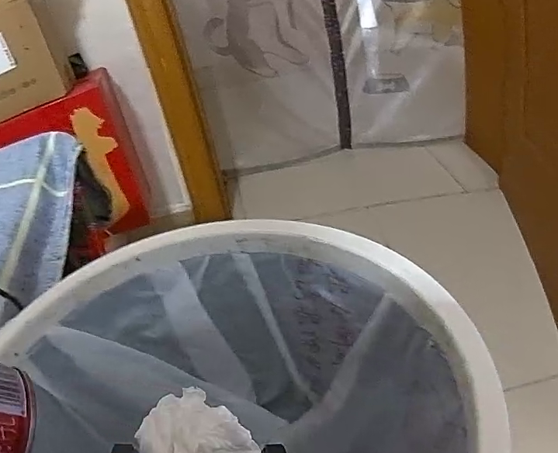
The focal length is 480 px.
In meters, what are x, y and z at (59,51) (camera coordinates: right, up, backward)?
(-0.385, 0.350, -0.790)

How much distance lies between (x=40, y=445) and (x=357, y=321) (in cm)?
18.0

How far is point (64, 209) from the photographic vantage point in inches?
15.22

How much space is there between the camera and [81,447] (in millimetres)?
229

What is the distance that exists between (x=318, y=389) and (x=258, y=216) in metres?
0.957

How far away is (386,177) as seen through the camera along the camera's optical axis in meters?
1.319

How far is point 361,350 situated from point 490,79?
3.752ft

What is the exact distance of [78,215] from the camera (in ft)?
1.413

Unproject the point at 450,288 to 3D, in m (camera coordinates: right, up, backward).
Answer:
(0.359, -0.113, -0.947)

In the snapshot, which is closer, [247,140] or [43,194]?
[43,194]

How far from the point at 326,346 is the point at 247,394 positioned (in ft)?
0.246

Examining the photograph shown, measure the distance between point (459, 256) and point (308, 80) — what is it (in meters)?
0.628

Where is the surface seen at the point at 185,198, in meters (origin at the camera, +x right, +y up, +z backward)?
(-0.216, 0.068, -1.116)

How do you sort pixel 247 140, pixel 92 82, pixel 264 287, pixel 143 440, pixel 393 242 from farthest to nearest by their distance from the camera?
pixel 247 140
pixel 393 242
pixel 92 82
pixel 264 287
pixel 143 440

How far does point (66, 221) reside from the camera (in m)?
0.378

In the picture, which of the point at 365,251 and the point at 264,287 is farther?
the point at 264,287

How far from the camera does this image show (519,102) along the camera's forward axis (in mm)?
977

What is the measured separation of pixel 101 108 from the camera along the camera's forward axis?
81.3cm

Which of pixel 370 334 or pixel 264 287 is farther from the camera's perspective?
pixel 264 287

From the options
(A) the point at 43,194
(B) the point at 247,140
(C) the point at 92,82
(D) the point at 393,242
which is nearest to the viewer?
(A) the point at 43,194

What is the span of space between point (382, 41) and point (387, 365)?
1.218 meters

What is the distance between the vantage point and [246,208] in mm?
1274

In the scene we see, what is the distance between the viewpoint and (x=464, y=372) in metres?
0.165
